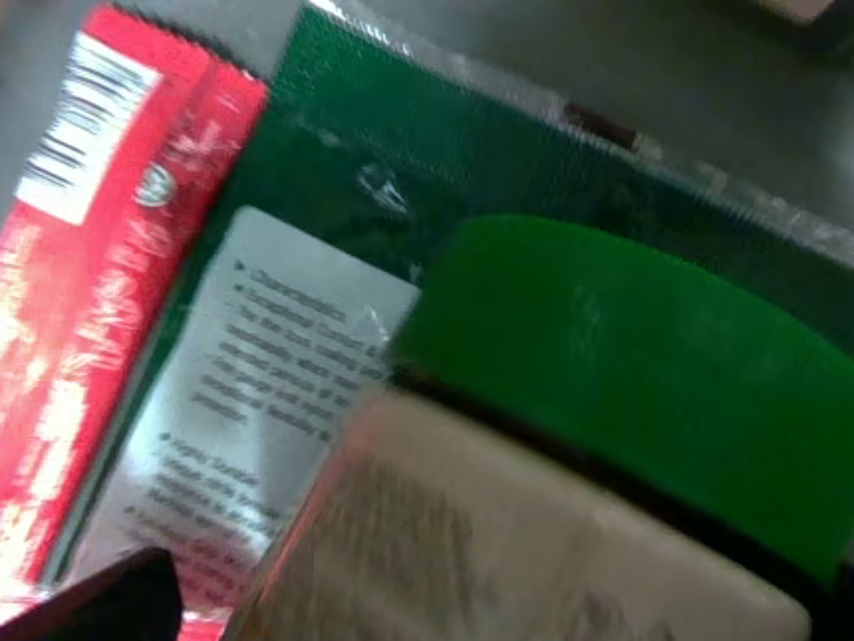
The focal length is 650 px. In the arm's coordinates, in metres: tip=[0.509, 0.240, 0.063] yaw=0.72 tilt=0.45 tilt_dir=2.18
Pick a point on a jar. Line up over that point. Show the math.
Jar: at (612, 397)
Going straight down, the gripper lands at: (471, 585)
Gap right in the image ≈ 0.014 m
Gap up in the image ≈ 0.029 m
Image right, in the arm's axes = (cos(yaw), sin(yaw)) = (cos(0.72), sin(0.72)) = (0.752, 0.659)
Image up, in the arm's axes = (-sin(yaw), cos(yaw)) = (-0.659, 0.752)
Move = gap right · image right + gap up · image up = 0.014 · (0.752, 0.659) + 0.029 · (-0.659, 0.752) = (-0.009, 0.031) m
New position = tip + move = (0.509, 0.240) + (-0.009, 0.031) = (0.500, 0.271) m
Length of the move = √((-0.009)² + 0.031²) = 0.032 m
Lined up to begin with (within 0.02 m)? 0.032 ≥ 0.02, so no
